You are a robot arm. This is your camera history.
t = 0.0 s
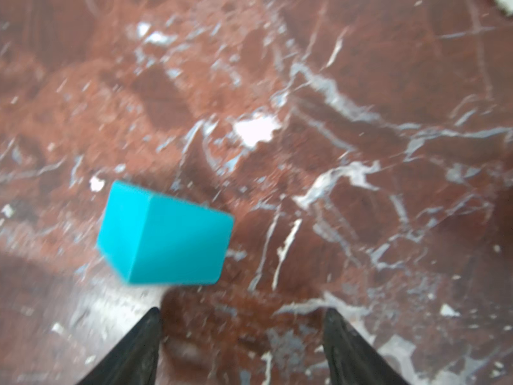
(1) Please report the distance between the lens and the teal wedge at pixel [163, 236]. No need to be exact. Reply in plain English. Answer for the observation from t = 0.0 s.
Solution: The teal wedge at pixel [163, 236] lies at roughly 7 centimetres from the camera.
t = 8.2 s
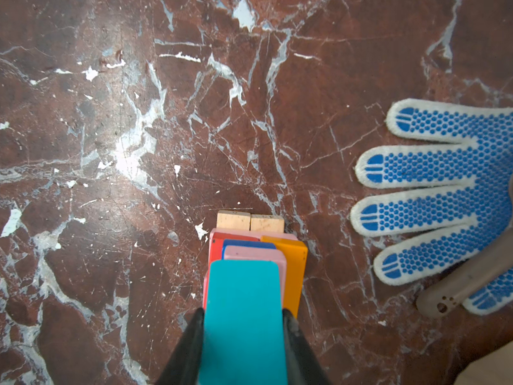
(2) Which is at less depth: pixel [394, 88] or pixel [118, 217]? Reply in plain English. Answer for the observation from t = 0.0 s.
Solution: Of pixel [118, 217] and pixel [394, 88], the one nearer the lens is pixel [118, 217].
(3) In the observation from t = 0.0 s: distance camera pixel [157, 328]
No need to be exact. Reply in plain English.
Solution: The distance from the camera to pixel [157, 328] is 9 centimetres.
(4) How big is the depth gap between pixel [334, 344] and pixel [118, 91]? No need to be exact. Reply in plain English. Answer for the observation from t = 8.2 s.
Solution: The camera's distance to pixel [334, 344] is greater than its distance to pixel [118, 91] by 3 centimetres.
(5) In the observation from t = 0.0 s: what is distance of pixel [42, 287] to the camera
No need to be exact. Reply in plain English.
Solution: The camera's distance to pixel [42, 287] comes out to 9 centimetres.
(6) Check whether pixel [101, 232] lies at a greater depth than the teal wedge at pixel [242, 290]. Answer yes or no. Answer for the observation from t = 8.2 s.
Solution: Yes.
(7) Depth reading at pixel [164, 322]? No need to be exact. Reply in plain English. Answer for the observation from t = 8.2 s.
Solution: Along the camera's viewing axis, pixel [164, 322] is 18 centimetres out.
